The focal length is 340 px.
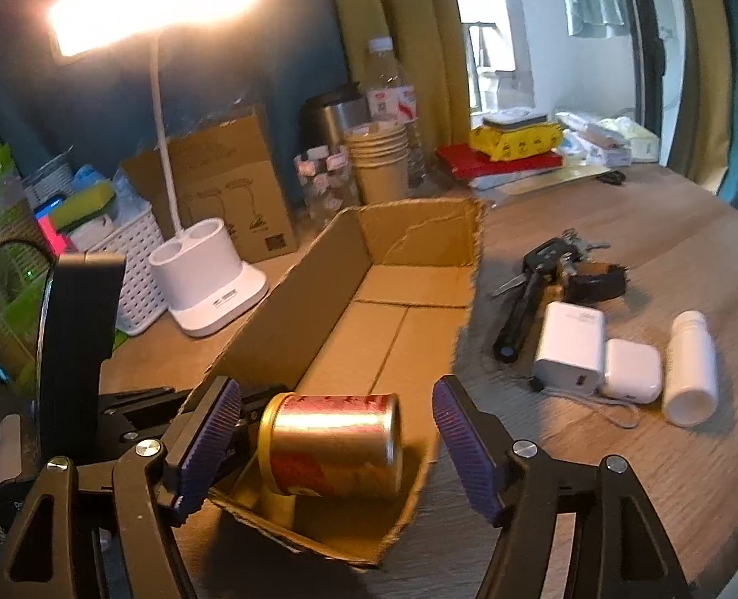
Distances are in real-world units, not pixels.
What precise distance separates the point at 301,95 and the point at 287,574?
493mm

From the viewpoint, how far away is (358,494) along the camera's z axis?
0.14 m

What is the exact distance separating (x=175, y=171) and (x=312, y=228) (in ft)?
0.63

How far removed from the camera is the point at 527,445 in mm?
77

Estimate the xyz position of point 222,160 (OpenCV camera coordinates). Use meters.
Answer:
(-0.149, -0.144, 0.311)

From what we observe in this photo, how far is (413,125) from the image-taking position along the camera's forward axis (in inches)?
16.41

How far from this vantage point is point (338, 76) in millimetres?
396

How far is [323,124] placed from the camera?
389 millimetres

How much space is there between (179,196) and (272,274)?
14.0 cm

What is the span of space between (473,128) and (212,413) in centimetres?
55.9

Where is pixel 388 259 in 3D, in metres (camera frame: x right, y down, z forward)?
(0.019, -0.038, 0.331)

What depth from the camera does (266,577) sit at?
13.6cm

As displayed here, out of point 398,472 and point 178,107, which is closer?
point 398,472

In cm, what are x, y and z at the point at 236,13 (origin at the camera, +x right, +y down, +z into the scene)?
(-15.4, -35.6, 28.9)

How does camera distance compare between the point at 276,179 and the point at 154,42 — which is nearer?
the point at 154,42

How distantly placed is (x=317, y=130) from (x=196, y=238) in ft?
0.67

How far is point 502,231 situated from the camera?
35.7 cm

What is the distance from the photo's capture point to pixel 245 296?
323mm

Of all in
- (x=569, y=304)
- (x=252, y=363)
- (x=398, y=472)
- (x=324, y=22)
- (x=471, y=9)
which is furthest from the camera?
(x=471, y=9)

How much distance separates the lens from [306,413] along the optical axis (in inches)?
5.78

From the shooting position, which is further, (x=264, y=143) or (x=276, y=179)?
(x=276, y=179)

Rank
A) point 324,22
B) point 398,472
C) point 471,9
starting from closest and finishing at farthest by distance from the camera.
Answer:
point 398,472 < point 324,22 < point 471,9

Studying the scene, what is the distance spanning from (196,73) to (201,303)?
29.2 cm
